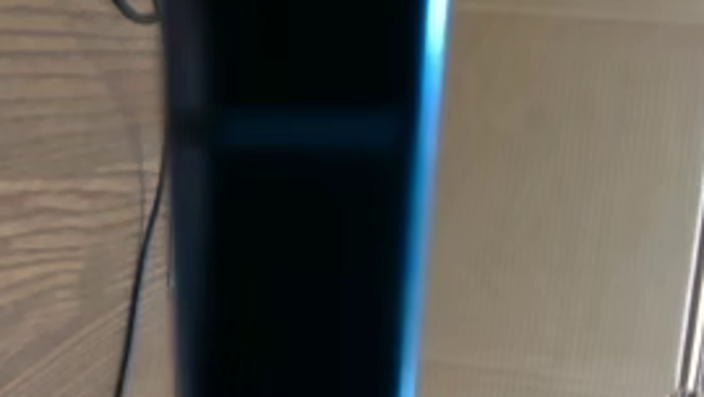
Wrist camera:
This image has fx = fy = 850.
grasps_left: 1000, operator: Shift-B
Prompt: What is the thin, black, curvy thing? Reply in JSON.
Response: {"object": "cable"}

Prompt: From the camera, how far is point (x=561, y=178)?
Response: Roughly 0.925m.

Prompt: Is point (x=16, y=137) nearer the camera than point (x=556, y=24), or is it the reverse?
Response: Point (x=16, y=137), it seems.

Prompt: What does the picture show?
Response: A blurry close view of a dark object with a bright blue edge, between a wood-grain surface with a black cable and a plain beige panel.

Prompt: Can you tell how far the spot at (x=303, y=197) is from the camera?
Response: 0.048m, roughly.

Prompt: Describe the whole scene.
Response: A blurry, nearly black object with a glowing blue right edge fills the middle of the view. To its left is a wood-grain surface with a thin black cable, and to its right is a beige panel that looks like cardboard.

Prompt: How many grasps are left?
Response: There are 1000 grasps left.

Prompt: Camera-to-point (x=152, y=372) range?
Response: About 0.537m from the camera.

